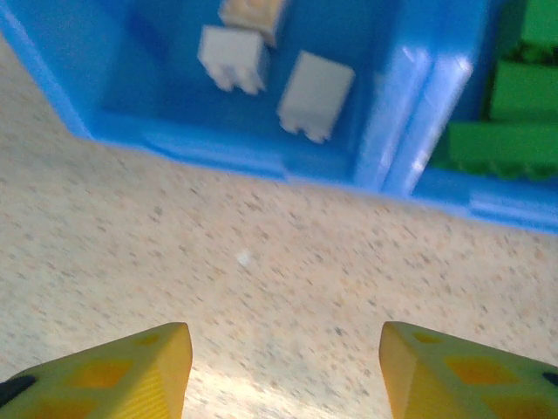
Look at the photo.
Prompt: With image x growing to the right, if the target is the white block at pixel (316, 91) and the gripper is at the green brick at pixel (526, 89), is the error (target x minus gripper x) positive or negative?
Response: negative

Prompt: Which is horizontally closer to the right edge of the image, the white block at pixel (316, 91) or the green brick at pixel (526, 89)?
Response: the green brick

